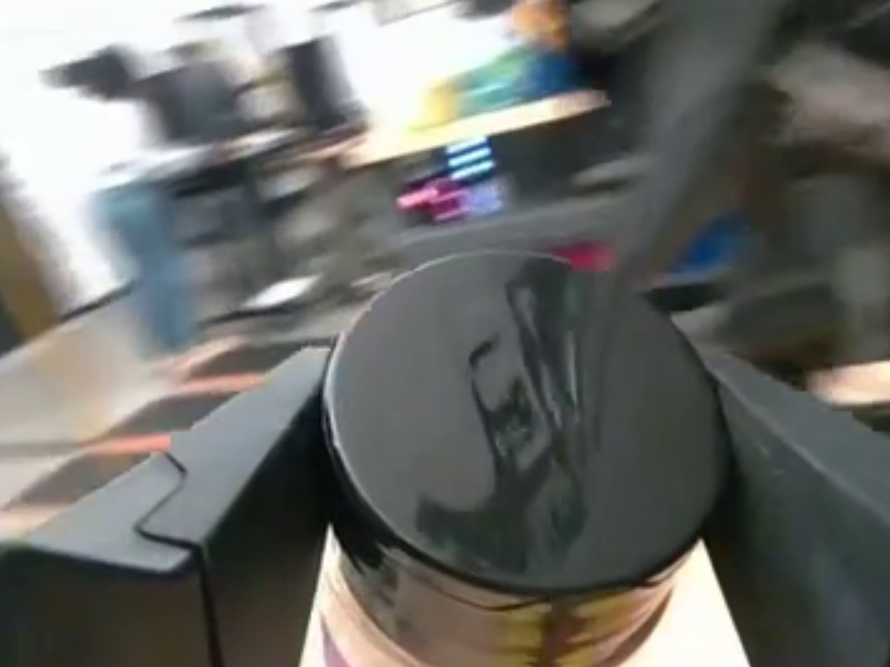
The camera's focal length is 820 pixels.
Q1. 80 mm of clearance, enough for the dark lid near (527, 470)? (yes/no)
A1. Yes

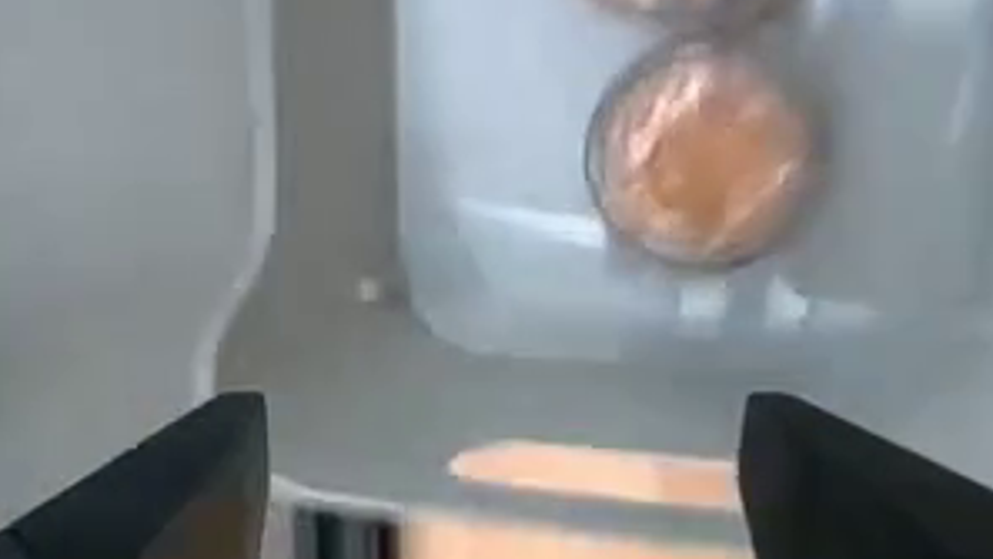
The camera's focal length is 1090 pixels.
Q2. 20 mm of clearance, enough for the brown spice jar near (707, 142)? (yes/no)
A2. No

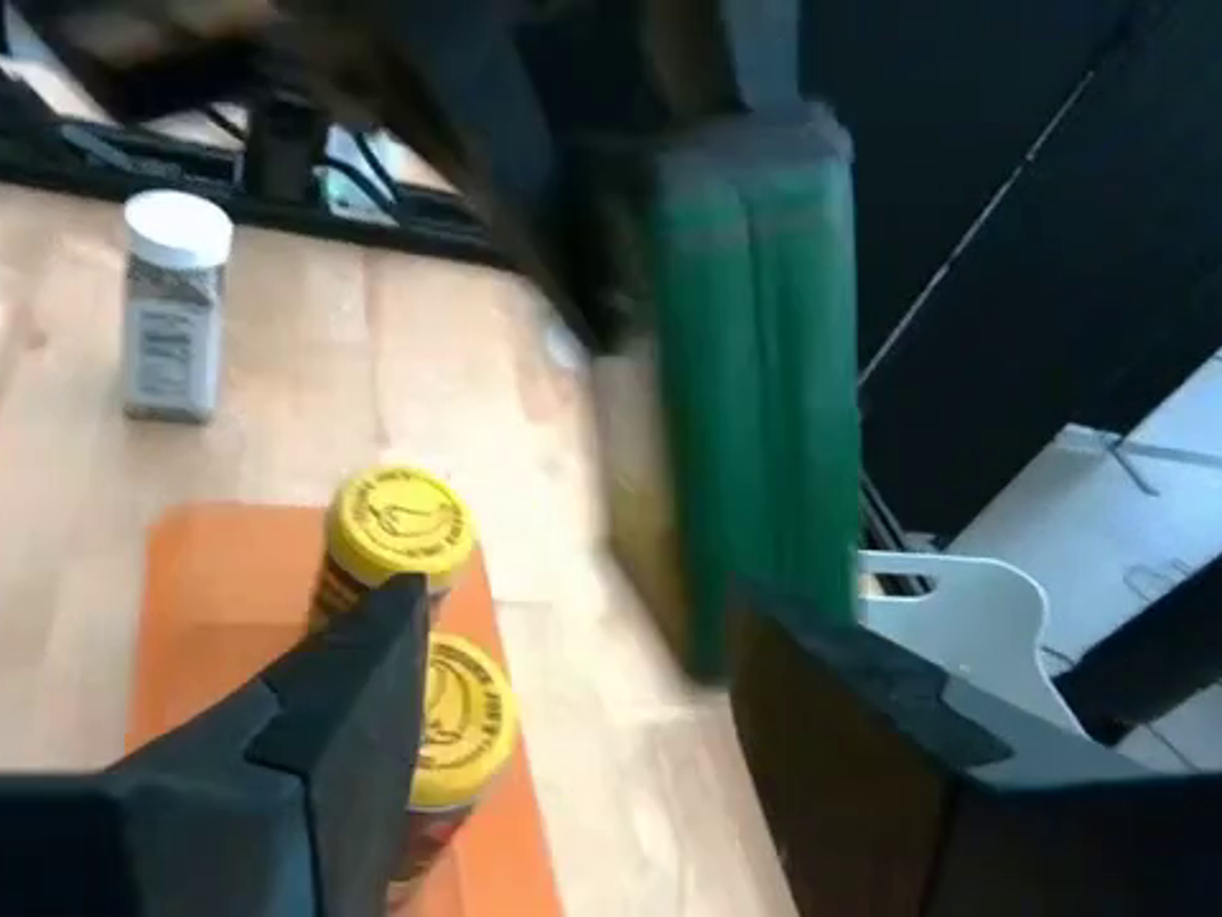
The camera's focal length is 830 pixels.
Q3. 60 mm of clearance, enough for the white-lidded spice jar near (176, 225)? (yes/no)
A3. Yes

